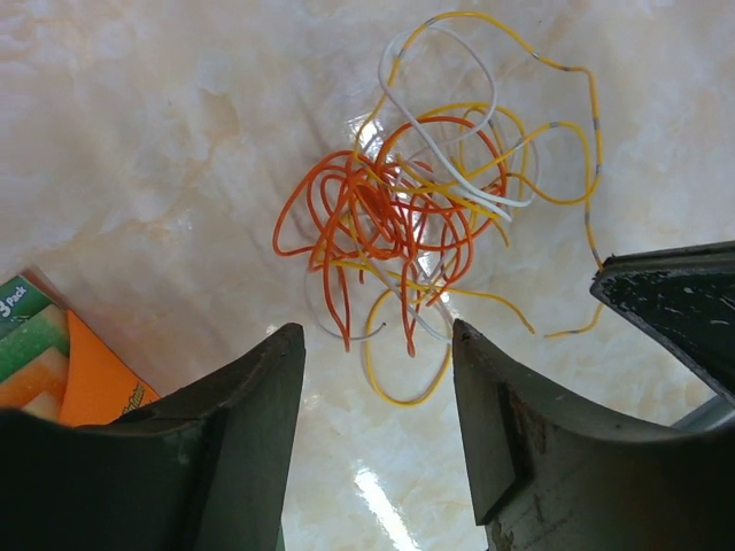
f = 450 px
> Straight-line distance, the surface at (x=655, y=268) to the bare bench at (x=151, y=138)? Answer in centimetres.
19
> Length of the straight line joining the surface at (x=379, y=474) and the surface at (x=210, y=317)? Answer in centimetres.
12
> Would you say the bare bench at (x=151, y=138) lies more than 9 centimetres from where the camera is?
Yep.
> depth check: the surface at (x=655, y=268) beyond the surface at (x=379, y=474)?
Nope.
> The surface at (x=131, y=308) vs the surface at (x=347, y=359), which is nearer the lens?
surface at (x=131, y=308)
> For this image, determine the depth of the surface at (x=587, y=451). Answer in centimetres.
5
